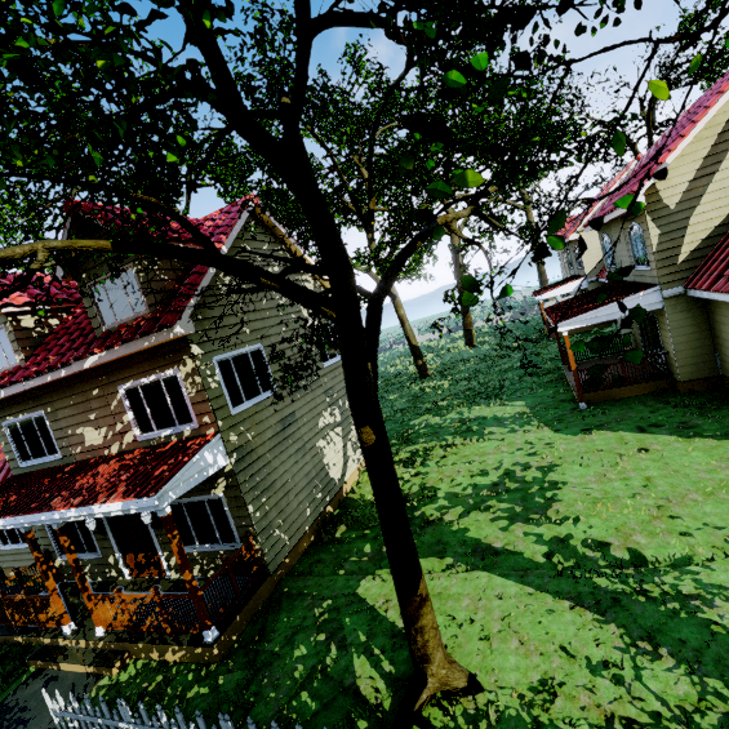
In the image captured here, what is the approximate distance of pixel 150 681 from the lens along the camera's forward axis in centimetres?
771

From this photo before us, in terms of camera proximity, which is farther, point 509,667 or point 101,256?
point 101,256

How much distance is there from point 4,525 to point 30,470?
3.01m

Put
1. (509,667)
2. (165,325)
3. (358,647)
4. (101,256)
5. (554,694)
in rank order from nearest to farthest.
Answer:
(554,694)
(509,667)
(101,256)
(358,647)
(165,325)

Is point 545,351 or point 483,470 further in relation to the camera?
point 545,351

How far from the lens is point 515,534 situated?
29.1ft

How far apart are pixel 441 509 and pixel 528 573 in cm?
336

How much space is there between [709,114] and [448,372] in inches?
726

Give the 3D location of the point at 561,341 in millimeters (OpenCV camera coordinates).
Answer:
(12824, -1482, 27106)

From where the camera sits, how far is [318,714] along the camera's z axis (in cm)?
609

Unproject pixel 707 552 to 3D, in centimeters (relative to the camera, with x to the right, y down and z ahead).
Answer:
(571, 314, 695)

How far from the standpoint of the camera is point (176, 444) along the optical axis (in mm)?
9199

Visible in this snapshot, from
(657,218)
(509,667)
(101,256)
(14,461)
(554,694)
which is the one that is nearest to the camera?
(554,694)

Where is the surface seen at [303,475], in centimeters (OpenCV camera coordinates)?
(-170, 310, 1145)

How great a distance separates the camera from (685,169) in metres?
12.4

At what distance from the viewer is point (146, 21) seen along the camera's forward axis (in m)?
2.15

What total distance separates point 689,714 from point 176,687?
7.85 meters

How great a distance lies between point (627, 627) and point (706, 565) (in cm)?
186

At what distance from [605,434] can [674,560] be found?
5.78 meters

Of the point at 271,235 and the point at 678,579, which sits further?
the point at 271,235

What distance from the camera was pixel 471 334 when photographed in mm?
34624

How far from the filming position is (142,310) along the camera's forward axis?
29.5 feet

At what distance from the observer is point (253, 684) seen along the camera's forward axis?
695 centimetres
